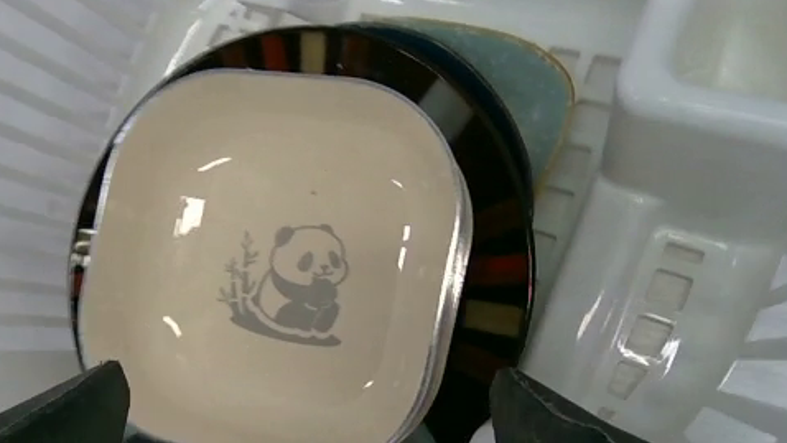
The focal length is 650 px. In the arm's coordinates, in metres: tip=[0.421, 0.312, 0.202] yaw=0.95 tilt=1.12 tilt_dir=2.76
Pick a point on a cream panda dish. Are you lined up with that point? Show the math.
Cream panda dish: pixel (280, 247)
Where the gripper would land, going straight down: (428, 399)
Gap right in the image ~ -0.063 m
Gap up in the image ~ 0.063 m
Image right, in the arm's axes = (cos(yaw), sin(yaw)) = (cos(0.95), sin(0.95)) = (0.582, 0.813)
Image up, in the arm's axes = (-sin(yaw), cos(yaw)) = (-0.813, 0.582)
Move = gap right * image right + gap up * image up = -0.063 * (0.582, 0.813) + 0.063 * (-0.813, 0.582) = (-0.088, -0.015) m
New position = tip + move = (0.421, 0.312) + (-0.088, -0.015) = (0.333, 0.297) m
Length of the move = sqrt((-0.088)**2 + (-0.015)**2) = 0.089 m
Lined up (within 0.02 m)? 0.089 >= 0.02, so no
